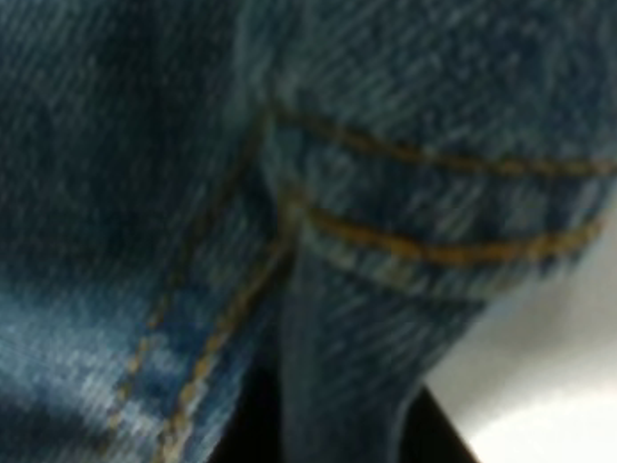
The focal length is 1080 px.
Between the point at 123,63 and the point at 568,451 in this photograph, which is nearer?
the point at 123,63

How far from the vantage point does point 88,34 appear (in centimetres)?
10.2

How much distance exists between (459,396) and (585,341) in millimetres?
16

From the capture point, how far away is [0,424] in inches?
4.90

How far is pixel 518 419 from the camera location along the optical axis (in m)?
0.128

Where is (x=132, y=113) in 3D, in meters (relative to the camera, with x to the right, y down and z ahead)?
(-0.017, -0.012, 0.106)

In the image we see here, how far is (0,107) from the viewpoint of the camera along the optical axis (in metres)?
0.105

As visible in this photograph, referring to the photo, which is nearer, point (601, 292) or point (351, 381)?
point (351, 381)

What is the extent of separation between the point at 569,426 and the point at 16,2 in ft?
0.254

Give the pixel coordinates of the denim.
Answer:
(244,73)

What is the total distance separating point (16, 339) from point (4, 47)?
0.113 ft

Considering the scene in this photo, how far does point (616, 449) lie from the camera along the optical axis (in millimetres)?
129

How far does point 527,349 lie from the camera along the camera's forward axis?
12.4 centimetres

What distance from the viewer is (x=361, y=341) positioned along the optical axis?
0.312ft

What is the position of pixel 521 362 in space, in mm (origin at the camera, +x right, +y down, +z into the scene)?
(24, 15, 125)

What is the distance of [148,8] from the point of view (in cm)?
10.1
